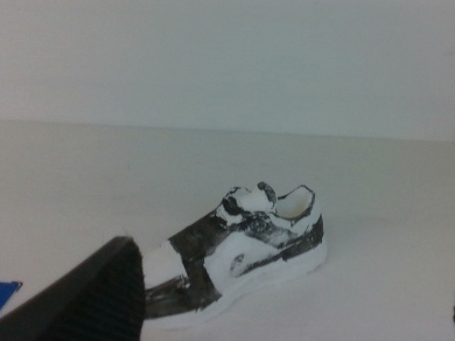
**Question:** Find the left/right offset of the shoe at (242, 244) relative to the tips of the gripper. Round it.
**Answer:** I'd say 3 centimeters left.

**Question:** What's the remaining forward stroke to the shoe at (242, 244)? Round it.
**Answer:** 21 centimeters from the fingertips.

